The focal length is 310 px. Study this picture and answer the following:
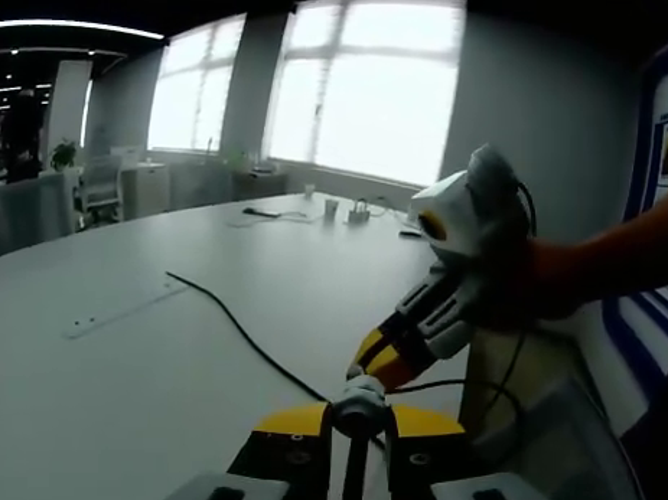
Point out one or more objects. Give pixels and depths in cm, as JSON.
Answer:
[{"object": "gland", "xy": [361, 409], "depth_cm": 10.7}]

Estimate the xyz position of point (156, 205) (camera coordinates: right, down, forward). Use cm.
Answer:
(-212.1, -55.6, 318.1)

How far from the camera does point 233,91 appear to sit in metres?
2.99

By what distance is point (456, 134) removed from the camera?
6.880 ft

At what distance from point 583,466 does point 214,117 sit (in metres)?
3.96

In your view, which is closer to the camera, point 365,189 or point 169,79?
point 365,189

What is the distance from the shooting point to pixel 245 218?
1.24 metres

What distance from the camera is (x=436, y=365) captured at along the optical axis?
1.568 feet

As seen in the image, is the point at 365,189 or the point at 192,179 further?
the point at 365,189

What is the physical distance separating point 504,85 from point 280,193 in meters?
2.16

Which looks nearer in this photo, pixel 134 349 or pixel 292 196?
pixel 134 349

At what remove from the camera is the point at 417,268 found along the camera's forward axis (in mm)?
964

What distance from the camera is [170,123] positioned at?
3.65 meters

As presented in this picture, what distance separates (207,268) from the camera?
0.72m

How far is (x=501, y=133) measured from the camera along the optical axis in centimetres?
192.7

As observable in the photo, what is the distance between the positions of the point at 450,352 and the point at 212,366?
1.147ft

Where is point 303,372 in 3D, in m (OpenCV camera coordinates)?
(-0.047, 0.181, 0.427)

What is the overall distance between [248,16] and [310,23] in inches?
36.79
